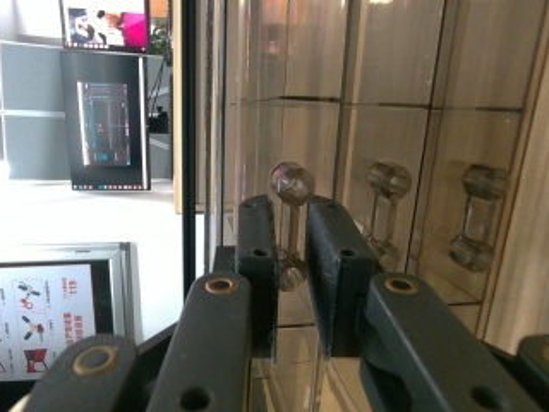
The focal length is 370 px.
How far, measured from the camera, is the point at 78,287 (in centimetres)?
178.3

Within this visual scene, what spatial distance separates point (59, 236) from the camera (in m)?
1.718

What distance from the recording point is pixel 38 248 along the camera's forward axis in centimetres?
170.8

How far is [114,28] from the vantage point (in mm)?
1285

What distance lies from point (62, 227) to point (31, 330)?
0.569 meters

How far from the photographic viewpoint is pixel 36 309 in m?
1.770

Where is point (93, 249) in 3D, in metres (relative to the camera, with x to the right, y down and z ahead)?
(-0.882, 0.213, 1.752)

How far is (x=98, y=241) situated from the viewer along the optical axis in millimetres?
1754

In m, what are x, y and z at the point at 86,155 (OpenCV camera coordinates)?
(-0.732, -0.197, 1.399)

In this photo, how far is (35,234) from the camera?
1697mm

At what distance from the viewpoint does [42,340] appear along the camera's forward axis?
5.923 feet

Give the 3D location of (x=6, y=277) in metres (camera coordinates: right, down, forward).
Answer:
(-1.304, 0.346, 1.709)

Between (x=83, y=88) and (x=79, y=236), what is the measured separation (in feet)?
2.424

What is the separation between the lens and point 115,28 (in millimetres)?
1286
